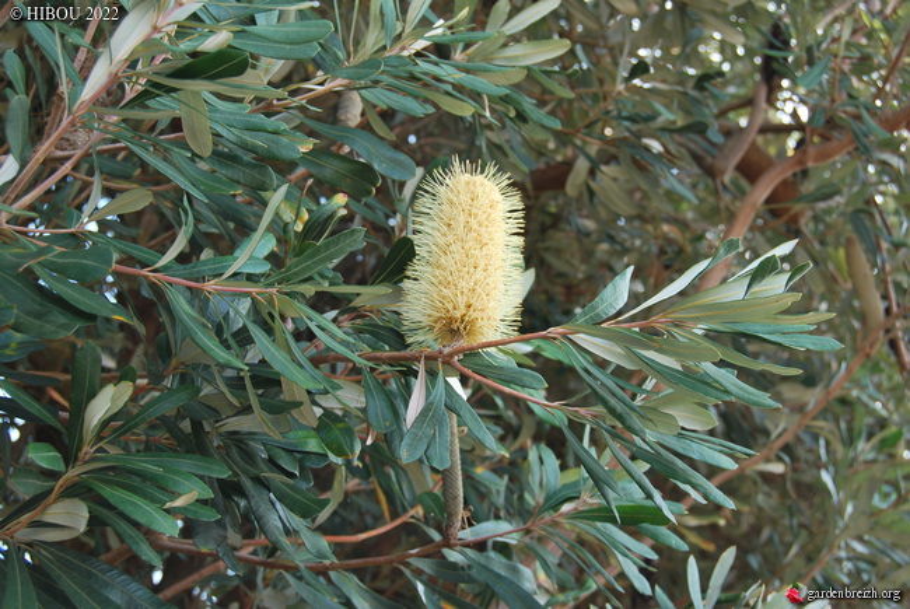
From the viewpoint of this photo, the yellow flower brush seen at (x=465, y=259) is 76.6cm away.
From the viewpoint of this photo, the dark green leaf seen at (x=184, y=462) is 72.4cm away.
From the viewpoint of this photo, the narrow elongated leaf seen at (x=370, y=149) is 82.3cm away.
